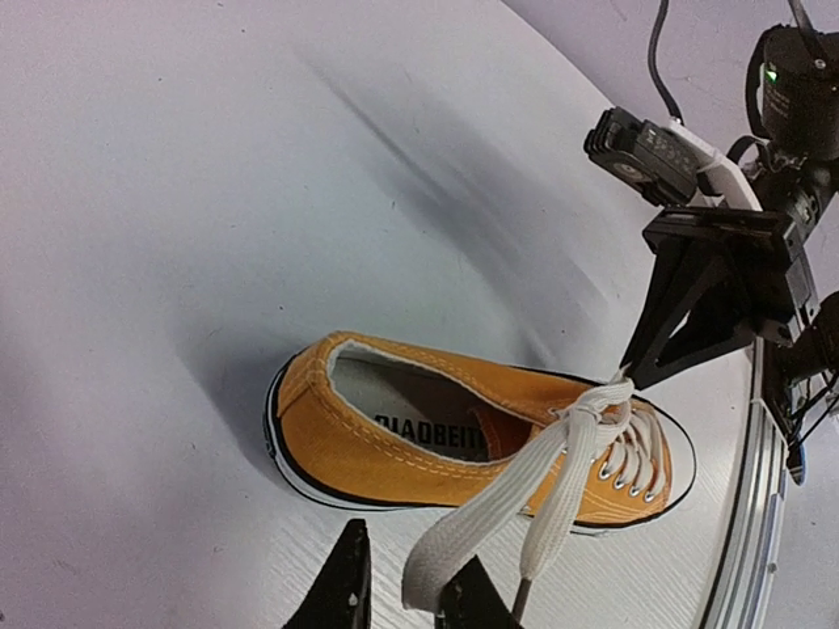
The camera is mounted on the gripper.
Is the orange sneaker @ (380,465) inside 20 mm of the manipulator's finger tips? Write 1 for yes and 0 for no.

0

